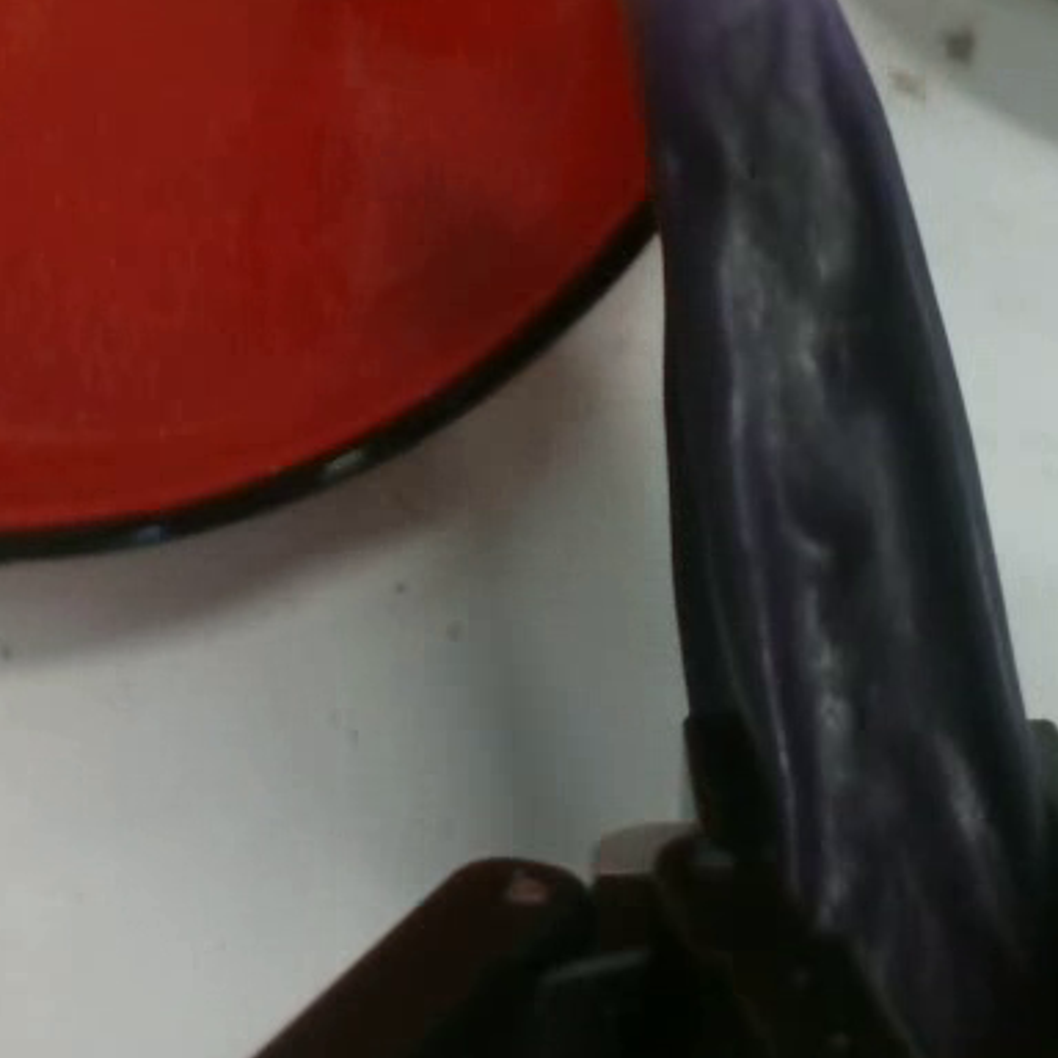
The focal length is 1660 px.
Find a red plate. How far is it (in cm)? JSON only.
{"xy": [163, 180], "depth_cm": 29.1}
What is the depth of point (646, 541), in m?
0.269
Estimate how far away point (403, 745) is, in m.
0.263
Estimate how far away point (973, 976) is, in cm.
15.2
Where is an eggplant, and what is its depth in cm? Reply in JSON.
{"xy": [836, 571], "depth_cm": 16.3}
